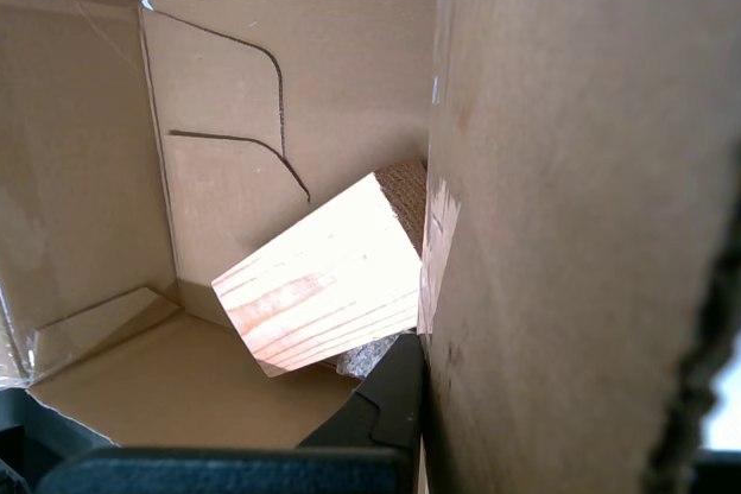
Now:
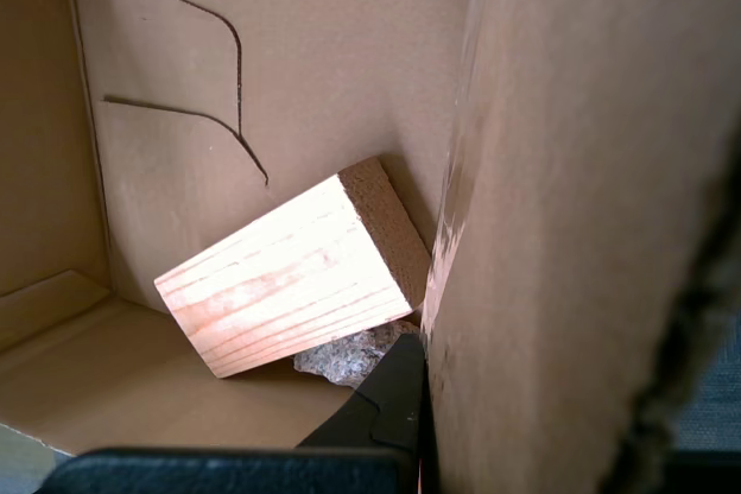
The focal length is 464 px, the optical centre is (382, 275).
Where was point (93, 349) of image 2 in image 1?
[163, 358]
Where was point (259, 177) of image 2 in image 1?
[301, 194]
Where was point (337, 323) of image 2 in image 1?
[377, 323]
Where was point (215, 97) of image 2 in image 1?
[261, 124]
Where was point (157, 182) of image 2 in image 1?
[215, 203]
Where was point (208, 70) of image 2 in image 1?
[255, 99]
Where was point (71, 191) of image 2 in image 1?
[143, 217]
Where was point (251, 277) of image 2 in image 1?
[295, 281]
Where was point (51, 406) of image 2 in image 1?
[127, 407]
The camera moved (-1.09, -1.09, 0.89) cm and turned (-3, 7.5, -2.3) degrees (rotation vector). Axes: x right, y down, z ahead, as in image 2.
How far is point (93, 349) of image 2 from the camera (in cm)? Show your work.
In image 1: (163, 358)
Lens distortion: small
Corrected for the turn = (163, 358) rotated by (3, -7.5, 2.3) degrees = (83, 328)
Shift in y = 328 − 349 = -21 px
Pixels from centre = 328 − 275 = 53 px
Depth = (focal length × move down − pixels from centre × move ahead) ÷ shift = (464 × (-1.09) − 53 × 0.89) ÷ (-21) = (-505.76 − 47.17) ÷ (-21) = -552.93 ÷ (-21) = 26.3 cm
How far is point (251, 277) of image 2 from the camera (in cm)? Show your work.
In image 1: (295, 281)
Lens distortion: small
Corrected for the turn = (295, 281) rotated by (3, -7.5, 2.3) degrees = (230, 252)
Shift in y = 252 − 277 = -25 px
Pixels from centre = 252 − 275 = -23 px
Depth = (focal length × move down − pixels from centre × move ahead) ÷ shift = (464 × (-1.09) − (-23) × 0.89) ÷ (-25) = (-505.76 − (-20.47)) ÷ (-25) = -485.29 ÷ (-25) = 19.4 cm
